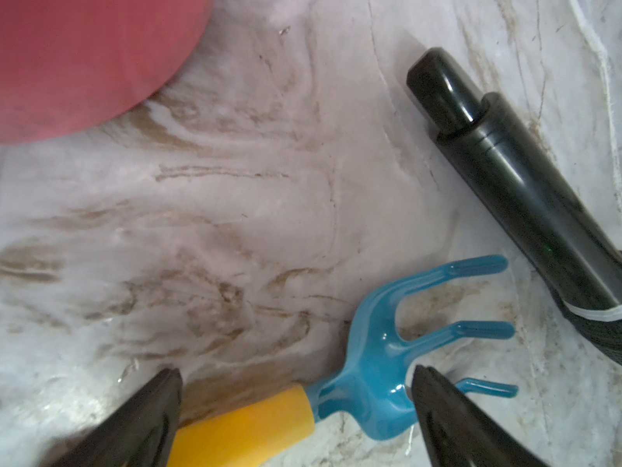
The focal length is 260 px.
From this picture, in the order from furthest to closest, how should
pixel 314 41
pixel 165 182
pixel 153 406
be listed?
pixel 314 41
pixel 165 182
pixel 153 406

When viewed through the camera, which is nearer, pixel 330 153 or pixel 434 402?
pixel 434 402

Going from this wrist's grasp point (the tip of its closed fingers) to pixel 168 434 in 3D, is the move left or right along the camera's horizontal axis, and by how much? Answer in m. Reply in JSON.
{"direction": "left", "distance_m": 0.043}

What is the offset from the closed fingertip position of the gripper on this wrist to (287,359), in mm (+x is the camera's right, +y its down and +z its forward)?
(-7, 4, 24)

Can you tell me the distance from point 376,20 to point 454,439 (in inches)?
6.50

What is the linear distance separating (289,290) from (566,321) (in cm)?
20.9

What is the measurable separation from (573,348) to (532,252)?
0.10 meters

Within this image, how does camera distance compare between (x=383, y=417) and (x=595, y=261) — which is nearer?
(x=383, y=417)

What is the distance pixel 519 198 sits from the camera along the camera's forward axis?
14.3cm

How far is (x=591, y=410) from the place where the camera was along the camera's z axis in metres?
0.21

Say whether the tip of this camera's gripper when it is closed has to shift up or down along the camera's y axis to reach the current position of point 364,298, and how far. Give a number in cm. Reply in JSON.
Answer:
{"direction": "up", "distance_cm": 2.0}

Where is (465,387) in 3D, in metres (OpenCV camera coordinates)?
(0.089, 0.083, 0.157)

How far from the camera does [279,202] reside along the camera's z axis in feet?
0.38

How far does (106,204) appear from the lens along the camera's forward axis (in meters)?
0.09

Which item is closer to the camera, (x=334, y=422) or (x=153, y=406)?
(x=153, y=406)

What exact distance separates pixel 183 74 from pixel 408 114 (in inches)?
4.34

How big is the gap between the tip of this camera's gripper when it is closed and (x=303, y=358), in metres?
0.03

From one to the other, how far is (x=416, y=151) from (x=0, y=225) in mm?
176

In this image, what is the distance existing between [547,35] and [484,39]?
0.06 m

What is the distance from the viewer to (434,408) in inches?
3.34

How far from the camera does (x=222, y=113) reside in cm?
10.7

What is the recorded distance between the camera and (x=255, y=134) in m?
0.11

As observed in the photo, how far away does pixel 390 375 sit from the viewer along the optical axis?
0.426ft

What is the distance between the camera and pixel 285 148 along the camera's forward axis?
117 millimetres

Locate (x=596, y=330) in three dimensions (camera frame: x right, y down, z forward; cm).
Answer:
(17.4, 5.5, 16.8)

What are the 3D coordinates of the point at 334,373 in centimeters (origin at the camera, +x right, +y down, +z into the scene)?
(1.1, 6.2, 12.5)

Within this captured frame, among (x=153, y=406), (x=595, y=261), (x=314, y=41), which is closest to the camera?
(x=153, y=406)
